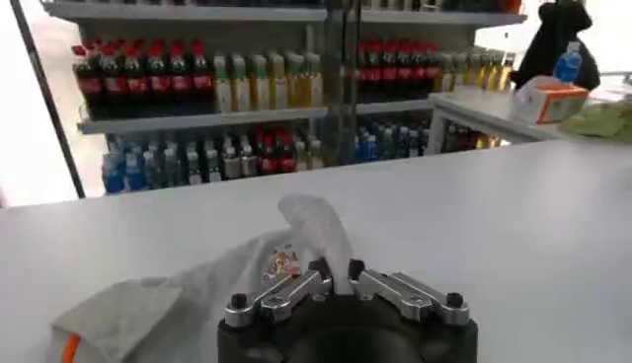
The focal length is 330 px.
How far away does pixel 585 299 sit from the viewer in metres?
0.319

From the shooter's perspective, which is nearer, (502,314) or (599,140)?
(502,314)

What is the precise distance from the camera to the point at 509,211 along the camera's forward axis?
47.1 cm

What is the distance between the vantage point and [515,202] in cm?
49.2

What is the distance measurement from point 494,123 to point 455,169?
0.555 metres

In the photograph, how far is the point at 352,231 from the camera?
0.418 m

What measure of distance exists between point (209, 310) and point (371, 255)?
0.602 ft

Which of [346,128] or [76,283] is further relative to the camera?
[346,128]

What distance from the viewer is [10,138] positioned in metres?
1.591

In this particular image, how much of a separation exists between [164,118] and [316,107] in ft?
1.874

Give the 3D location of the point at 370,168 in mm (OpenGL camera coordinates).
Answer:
(99, 32, -599)

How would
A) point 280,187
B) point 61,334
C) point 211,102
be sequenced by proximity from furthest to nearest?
point 211,102
point 280,187
point 61,334

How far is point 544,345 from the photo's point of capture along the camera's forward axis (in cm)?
27.2

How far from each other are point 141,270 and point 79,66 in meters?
1.028

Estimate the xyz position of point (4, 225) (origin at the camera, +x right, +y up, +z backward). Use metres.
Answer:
(-0.404, -0.051, -0.418)

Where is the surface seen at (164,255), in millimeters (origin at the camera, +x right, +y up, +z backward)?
(-173, -80, -368)

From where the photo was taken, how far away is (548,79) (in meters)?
0.959

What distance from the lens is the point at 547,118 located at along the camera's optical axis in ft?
3.005

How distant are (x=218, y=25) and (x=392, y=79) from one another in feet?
2.571

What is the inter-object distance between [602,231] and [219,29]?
146.4 centimetres

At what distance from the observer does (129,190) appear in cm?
123.1

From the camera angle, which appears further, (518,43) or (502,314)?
(518,43)

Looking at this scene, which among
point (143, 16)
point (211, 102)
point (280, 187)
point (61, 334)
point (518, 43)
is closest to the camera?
point (61, 334)
